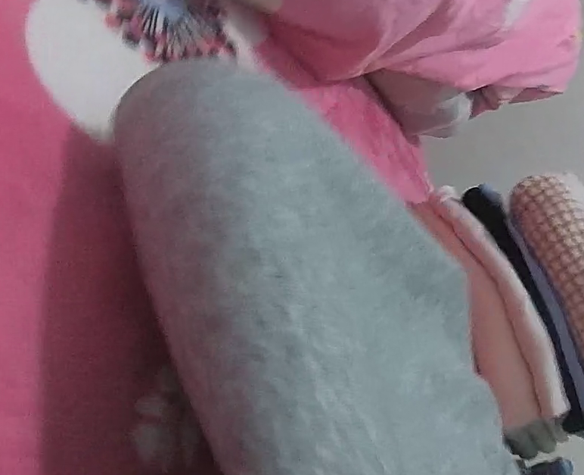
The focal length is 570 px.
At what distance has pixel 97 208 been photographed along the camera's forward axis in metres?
0.199

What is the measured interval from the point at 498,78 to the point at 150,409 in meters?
0.669

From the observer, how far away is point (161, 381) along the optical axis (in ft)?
0.623

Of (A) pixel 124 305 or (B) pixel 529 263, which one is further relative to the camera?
(B) pixel 529 263

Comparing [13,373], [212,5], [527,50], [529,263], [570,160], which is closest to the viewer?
[13,373]

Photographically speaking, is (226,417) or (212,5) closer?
(226,417)

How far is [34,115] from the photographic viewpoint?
0.610 ft

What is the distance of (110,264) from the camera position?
19.4 centimetres

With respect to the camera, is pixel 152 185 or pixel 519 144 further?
pixel 519 144

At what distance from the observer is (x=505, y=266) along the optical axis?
547 mm

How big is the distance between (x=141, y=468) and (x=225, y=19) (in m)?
0.290

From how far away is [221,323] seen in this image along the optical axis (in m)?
0.119

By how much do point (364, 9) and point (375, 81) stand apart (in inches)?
12.13

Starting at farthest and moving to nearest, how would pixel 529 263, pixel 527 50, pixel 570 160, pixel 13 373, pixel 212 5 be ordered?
pixel 570 160 > pixel 527 50 > pixel 529 263 > pixel 212 5 > pixel 13 373

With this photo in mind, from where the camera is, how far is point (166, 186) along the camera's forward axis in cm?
14.1

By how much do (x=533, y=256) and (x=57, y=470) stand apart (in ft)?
1.712

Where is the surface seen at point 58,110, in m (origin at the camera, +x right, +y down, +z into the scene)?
(-0.088, -0.051, 0.198)

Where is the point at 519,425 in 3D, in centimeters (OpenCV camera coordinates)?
(21.7, 17.4, 48.6)

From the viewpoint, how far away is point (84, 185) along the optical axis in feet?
0.645

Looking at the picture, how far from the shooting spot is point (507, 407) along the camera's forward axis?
1.636ft

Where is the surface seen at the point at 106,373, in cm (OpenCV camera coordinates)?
(-6.0, 4.1, 17.1)

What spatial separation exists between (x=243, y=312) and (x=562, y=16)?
2.581 ft

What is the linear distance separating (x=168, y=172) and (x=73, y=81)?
101 millimetres
